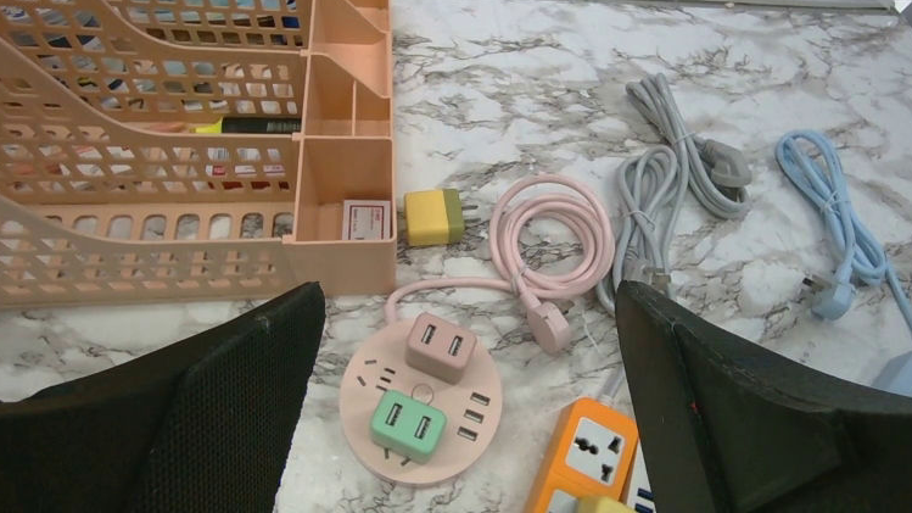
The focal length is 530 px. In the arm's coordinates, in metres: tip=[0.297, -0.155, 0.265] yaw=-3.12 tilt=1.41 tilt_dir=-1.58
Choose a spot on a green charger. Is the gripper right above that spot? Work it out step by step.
Green charger: at (406, 427)
Spot straight below the gripper: (430, 417)
Error right in the picture ≈ -0.013 m
Error up in the picture ≈ -0.006 m
Picture right, in the arm's axes = (cos(yaw), sin(yaw)) = (cos(-3.12), sin(-3.12)) = (-1.000, -0.022)
Picture up, in the arm's axes = (-sin(yaw), cos(yaw)) = (0.022, -1.000)
Move = error right × picture right + error up × picture up = -0.013 × (-1.000, -0.022) + (-0.006) × (0.022, -1.000) = (0.013, 0.006) m
Target = tip + move = (0.297, -0.155) + (0.013, 0.006) = (0.310, -0.149) m
Length of the move = √(0.013² + 0.006²) = 0.014 m
Lined up (within 0.02 m)? 0.014 < 0.02, so yes
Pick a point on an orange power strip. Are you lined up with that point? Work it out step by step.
Orange power strip: at (588, 455)
Spot straight below the gripper: (430, 417)
Error right in the picture ≈ 0.108 m
Error up in the picture ≈ -0.013 m
Picture right, in the arm's axes = (cos(yaw), sin(yaw)) = (cos(-3.12), sin(-3.12)) = (-1.000, -0.022)
Picture up, in the arm's axes = (-sin(yaw), cos(yaw)) = (0.022, -1.000)
Move = error right × picture right + error up × picture up = 0.108 × (-1.000, -0.022) + (-0.013) × (0.022, -1.000) = (-0.108, 0.011) m
Target = tip + move = (0.297, -0.155) + (-0.108, 0.011) = (0.189, -0.144) m
Length of the move = √((-0.108)² + 0.011²) = 0.109 m
Lined up (within 0.02 m)? 0.109 ≥ 0.02, so no
